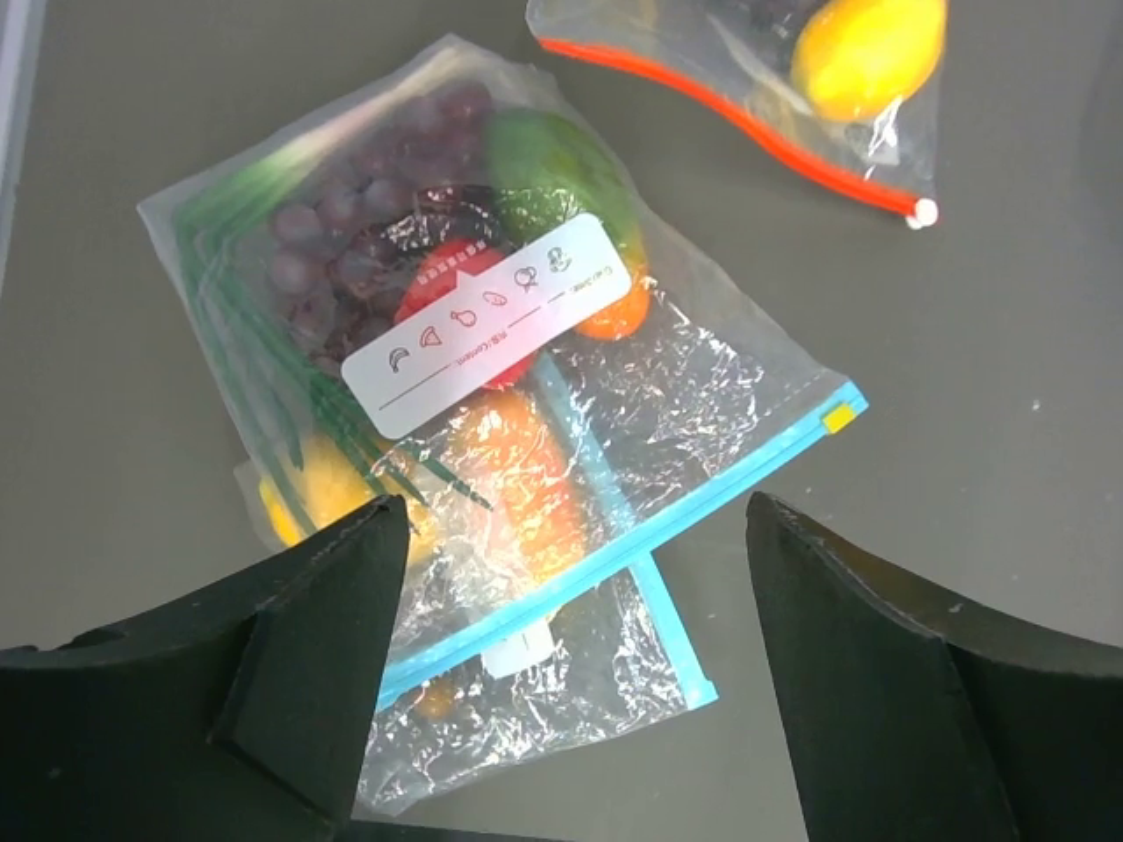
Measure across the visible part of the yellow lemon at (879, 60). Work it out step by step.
True size ≈ 7.1 cm
Edges: (793, 60), (937, 60)
Size in the image = 937 - 793 = 144 px
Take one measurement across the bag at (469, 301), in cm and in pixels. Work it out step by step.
True size ≈ 24.7 cm
Edges: (345, 96), (627, 561)
Size in the image = sqrt((627 - 345)^2 + (561 - 96)^2) = 544 px
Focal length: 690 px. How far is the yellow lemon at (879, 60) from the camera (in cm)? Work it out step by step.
Depth = focal length * true size / size in the image = 690 * 7.1 / 144 = 34.0 cm
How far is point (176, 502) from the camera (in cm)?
36.1
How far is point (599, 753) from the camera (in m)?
0.40
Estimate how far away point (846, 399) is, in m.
0.32
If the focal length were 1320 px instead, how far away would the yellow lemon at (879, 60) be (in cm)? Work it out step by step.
Depth = focal length * true size / size in the image = 1320 * 7.1 / 144 = 65.1 cm
